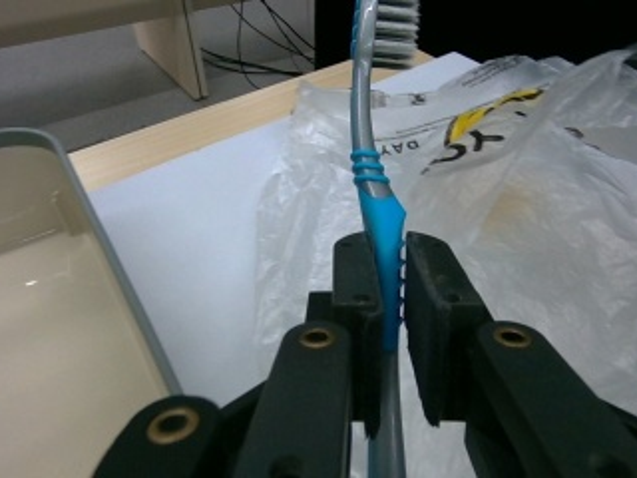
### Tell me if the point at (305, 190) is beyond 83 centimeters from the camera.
No

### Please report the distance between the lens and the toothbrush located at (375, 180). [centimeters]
Approximately 9.3 centimeters

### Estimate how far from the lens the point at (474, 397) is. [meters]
Approximately 0.072 meters

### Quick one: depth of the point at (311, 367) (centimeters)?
Approximately 6.4 centimeters

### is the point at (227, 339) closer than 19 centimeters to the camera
No

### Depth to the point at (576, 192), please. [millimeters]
Approximately 382 millimeters

